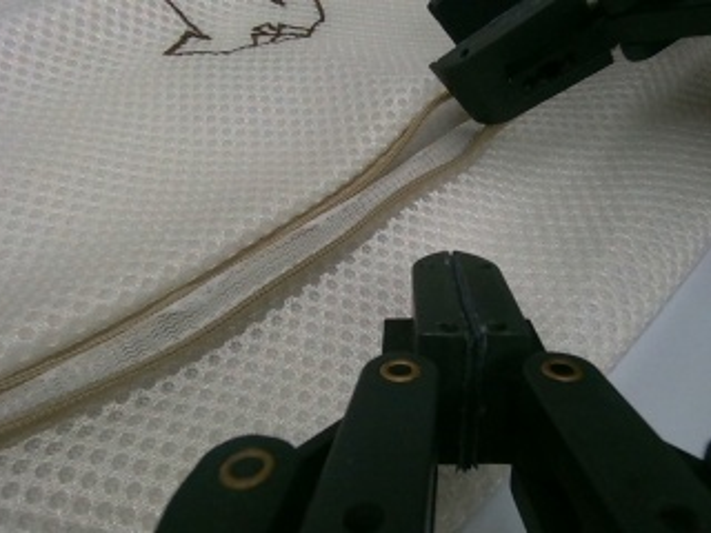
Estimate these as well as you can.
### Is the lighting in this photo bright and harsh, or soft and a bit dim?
Soft and a bit dim

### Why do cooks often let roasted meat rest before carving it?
Resting helps the meat hold on to its juices when it is cut.

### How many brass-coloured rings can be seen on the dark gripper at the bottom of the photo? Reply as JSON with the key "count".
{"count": 3}

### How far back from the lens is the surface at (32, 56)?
around 15.8 cm

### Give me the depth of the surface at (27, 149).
around 13.9 cm

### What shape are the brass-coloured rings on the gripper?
Round, like small hoops

